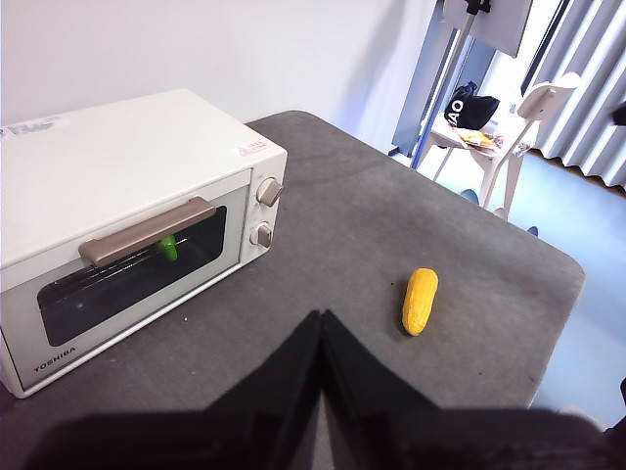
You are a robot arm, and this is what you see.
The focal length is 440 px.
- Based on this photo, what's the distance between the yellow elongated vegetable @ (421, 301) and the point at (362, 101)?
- 101.2 cm
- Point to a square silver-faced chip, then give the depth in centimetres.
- Not found
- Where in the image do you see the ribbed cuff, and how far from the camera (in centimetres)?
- No ribbed cuff in this image
